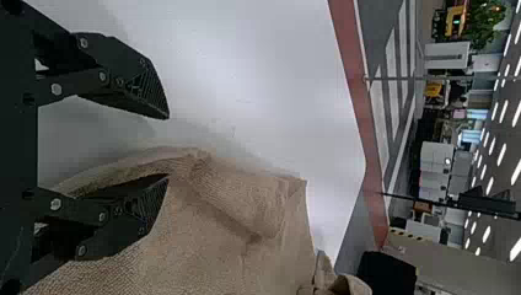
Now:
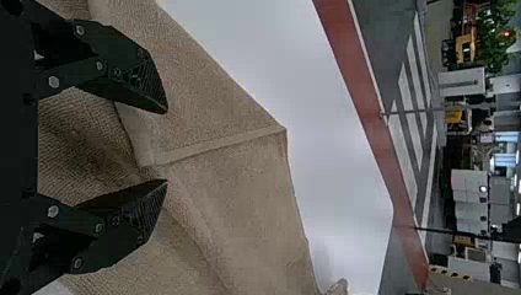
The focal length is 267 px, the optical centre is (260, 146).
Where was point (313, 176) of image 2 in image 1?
[278, 112]
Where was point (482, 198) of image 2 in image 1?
[445, 169]
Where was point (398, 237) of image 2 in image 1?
[365, 201]
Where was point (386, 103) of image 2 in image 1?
[371, 68]
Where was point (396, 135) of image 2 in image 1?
[376, 103]
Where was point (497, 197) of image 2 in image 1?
[458, 169]
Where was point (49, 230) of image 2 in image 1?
on the gripper
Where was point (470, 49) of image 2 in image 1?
[459, 22]
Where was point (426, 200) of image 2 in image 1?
[396, 169]
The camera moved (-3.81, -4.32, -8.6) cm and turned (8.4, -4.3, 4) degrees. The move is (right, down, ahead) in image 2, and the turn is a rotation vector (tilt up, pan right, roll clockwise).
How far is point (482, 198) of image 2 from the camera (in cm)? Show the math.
In image 1: (445, 169)
Lens distortion: small
Without the rotation = (445, 169) rotated by (-8.4, 4.3, -4) degrees = (483, 197)
Shift in x = 483 - 482 = 1 px, too small to triangulate
Depth ≈ 701.6 cm
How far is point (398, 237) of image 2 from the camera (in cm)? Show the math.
In image 1: (365, 201)
Lens distortion: small
Without the rotation = (365, 201) rotated by (-8.4, 4.3, -4) degrees = (399, 237)
Shift in x = 399 - 398 = 1 px, too small to triangulate
Depth ≈ 401.1 cm
